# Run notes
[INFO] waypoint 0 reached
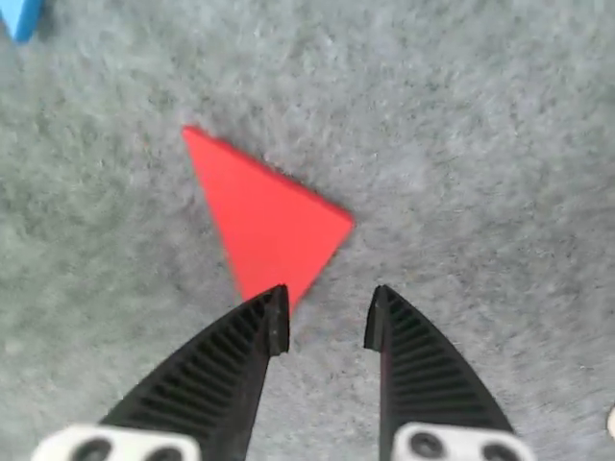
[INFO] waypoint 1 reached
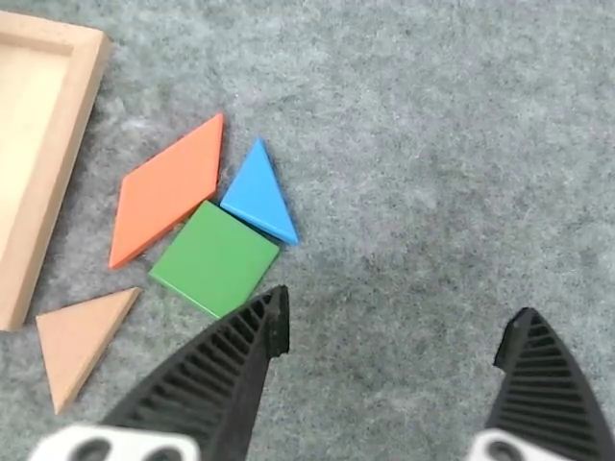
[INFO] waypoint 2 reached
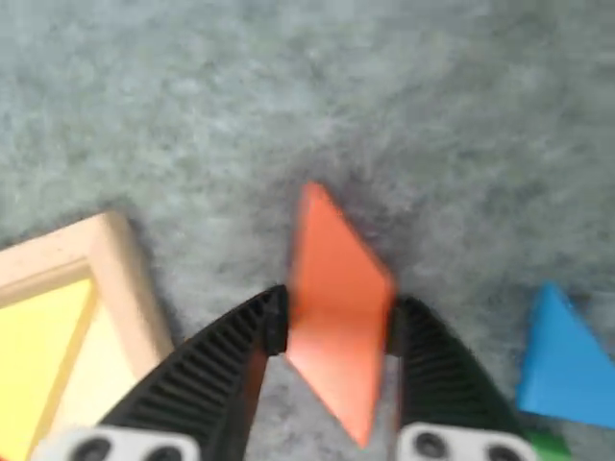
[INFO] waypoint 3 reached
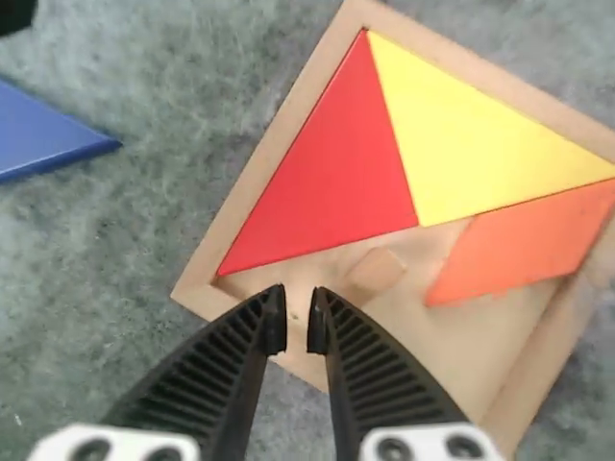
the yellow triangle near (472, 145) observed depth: 145 millimetres
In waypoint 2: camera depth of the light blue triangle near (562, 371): 109 millimetres
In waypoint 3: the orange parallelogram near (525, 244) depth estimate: 143 millimetres
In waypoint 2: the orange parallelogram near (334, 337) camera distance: 118 millimetres
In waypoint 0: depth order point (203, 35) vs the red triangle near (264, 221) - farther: the red triangle near (264, 221)
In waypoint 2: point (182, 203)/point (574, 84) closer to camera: point (574, 84)
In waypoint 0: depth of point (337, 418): 216 millimetres
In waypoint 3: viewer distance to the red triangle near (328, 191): 145 millimetres
